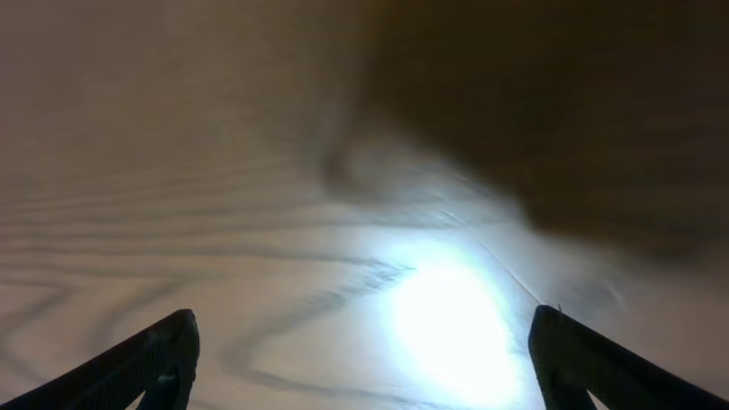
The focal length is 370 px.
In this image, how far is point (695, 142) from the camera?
100 millimetres

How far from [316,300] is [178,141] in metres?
0.088

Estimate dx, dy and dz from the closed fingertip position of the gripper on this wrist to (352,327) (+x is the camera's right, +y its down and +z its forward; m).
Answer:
(-0.003, 0.016, 0.056)

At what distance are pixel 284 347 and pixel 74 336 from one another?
14.1 centimetres

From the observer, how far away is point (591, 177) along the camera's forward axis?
0.362 ft

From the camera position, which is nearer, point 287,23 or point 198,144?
point 287,23

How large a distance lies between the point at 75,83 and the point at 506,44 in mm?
178

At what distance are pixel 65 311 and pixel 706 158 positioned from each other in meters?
0.295

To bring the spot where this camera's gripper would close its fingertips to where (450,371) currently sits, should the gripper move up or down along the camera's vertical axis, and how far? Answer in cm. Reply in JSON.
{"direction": "down", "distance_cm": 3.1}

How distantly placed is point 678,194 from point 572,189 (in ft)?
0.089

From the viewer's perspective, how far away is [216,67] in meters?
0.139

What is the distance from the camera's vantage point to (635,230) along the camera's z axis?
11.0 cm

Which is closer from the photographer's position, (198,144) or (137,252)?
(198,144)

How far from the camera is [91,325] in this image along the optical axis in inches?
8.07

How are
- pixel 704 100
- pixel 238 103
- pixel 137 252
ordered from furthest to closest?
pixel 137 252
pixel 238 103
pixel 704 100

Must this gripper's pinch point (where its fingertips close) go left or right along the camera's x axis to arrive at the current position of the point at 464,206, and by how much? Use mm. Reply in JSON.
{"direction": "right", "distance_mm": 35}

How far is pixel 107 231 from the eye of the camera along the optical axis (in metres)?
0.181

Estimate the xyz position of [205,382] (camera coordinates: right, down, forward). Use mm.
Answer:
(-80, 92, 188)

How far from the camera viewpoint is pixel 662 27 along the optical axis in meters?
0.096

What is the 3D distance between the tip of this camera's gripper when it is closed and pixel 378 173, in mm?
58

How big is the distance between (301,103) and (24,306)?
0.734 feet

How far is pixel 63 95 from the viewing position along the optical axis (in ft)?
0.547

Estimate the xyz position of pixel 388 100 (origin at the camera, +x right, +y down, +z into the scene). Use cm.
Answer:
(0.9, -3.4, 12.3)

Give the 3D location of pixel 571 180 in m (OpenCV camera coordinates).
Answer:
(0.064, -0.007, 0.112)

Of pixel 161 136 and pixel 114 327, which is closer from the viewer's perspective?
pixel 161 136

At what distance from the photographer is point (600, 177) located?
110mm

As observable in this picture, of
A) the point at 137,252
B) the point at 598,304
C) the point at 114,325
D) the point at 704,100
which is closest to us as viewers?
the point at 704,100
